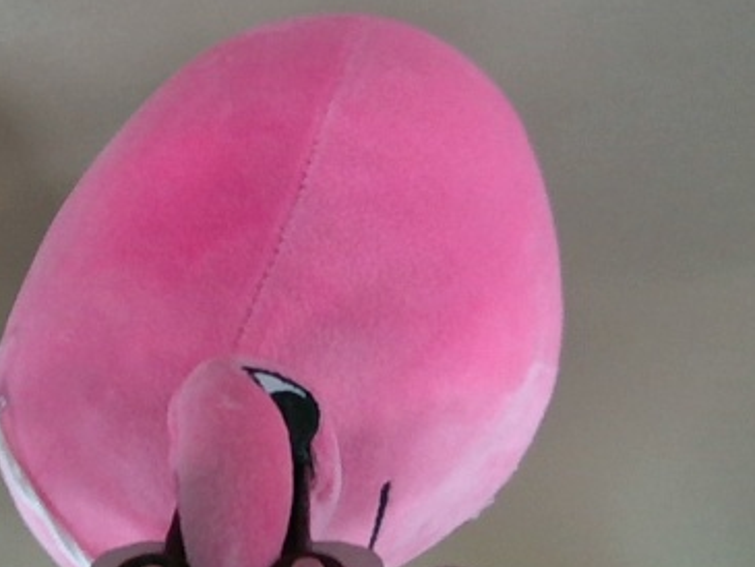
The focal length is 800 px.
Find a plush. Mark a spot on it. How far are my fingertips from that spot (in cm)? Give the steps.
Where the fingertips would meet: at (248, 505), depth ~ 16.4 cm
Plush: at (317, 216), depth ~ 16.4 cm
Forward = object depth - fingertip depth = 16.4 - 16.4 = 0.0 cm
Right of the fingertips ~ 1.4 cm
Down from the fingertips ~ -5.9 cm
Distance = sqrt(forward**2 + right**2 + down**2) = sqrt(0.0**2 + 1.4**2 + (-5.9)**2) = 6.1 cm
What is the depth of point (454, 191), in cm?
17.4
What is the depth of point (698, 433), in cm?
51.5
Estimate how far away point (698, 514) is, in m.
0.537
